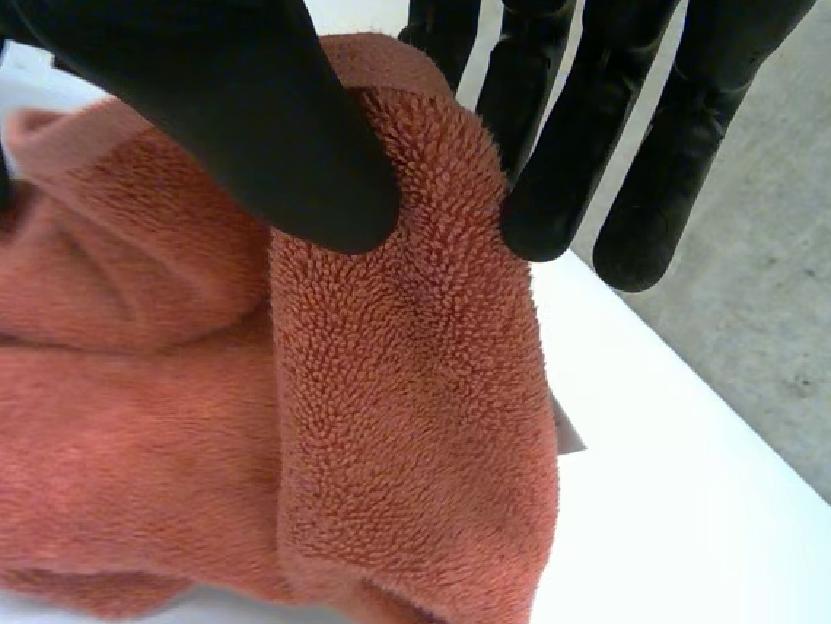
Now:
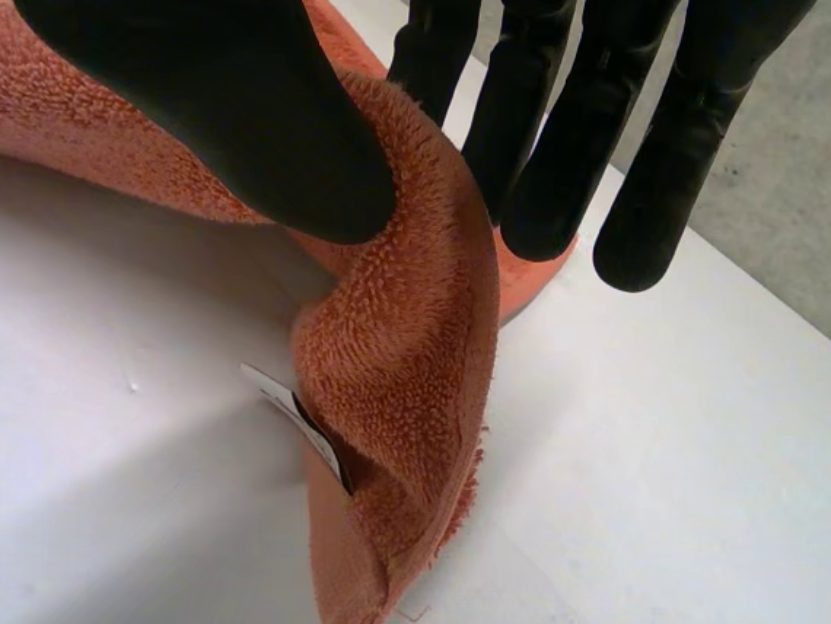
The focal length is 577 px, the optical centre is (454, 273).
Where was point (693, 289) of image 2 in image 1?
[757, 517]
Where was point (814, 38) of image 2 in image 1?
out of view
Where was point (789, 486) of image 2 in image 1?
out of view
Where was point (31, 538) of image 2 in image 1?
out of view
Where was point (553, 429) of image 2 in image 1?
out of view
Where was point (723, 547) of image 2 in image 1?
out of view
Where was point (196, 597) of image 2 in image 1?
out of view
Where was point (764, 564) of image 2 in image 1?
out of view
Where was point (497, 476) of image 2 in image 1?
out of view
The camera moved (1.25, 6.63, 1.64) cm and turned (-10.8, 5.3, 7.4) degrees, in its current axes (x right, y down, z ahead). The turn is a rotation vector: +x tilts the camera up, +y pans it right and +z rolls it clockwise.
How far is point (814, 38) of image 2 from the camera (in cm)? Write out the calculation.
Same point in image 1: out of view, so can't triangulate
Depth ~ 57.0 cm
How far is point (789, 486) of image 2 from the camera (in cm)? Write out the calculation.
Same point in image 1: out of view, so can't triangulate
Depth ~ 34.0 cm
